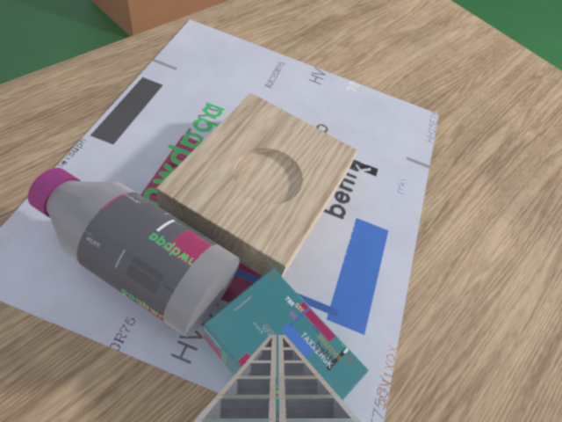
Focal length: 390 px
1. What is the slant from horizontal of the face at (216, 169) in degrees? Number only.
0
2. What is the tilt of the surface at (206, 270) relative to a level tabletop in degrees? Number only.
4
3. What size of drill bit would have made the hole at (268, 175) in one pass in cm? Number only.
5.0
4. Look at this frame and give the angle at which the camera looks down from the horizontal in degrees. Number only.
57
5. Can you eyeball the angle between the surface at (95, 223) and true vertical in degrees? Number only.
68
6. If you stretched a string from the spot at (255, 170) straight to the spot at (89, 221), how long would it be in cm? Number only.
11.8
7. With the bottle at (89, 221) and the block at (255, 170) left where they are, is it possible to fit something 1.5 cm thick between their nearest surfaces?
No.
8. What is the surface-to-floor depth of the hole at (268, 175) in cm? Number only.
0.5
